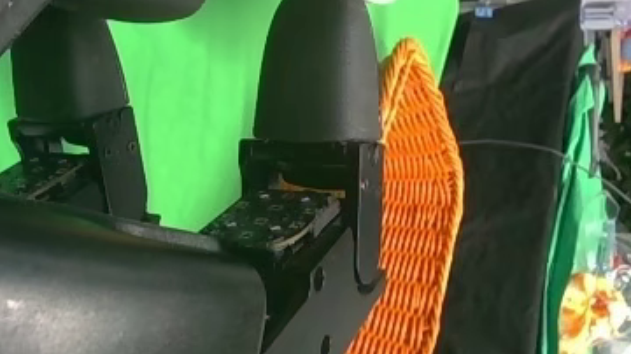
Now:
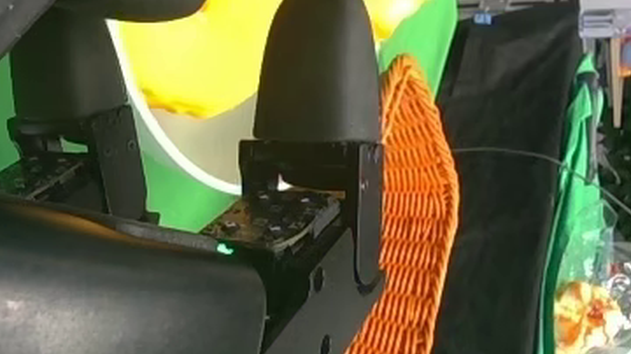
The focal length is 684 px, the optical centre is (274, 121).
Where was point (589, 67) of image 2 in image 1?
[591, 60]
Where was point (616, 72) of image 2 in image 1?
[616, 67]
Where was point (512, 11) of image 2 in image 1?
[513, 4]
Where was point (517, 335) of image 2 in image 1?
[522, 327]
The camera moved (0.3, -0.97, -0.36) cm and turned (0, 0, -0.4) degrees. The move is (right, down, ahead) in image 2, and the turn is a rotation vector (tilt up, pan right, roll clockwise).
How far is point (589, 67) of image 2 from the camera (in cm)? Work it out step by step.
Match in image 1: (591, 60)
Lens distortion: small
Corrected for the turn = (591, 60) rotated by (0, 0, 0.4) degrees = (591, 62)
Shift in y = 62 - 67 = -5 px, too small to triangulate
Depth ≈ 128.6 cm
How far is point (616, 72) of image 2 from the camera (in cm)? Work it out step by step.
Match in image 1: (616, 67)
Lens distortion: small
Corrected for the turn = (616, 67) rotated by (0, 0, 0.4) degrees = (616, 69)
Shift in y = 69 - 72 = -3 px, too small to triangulate
Depth ≈ 322.5 cm
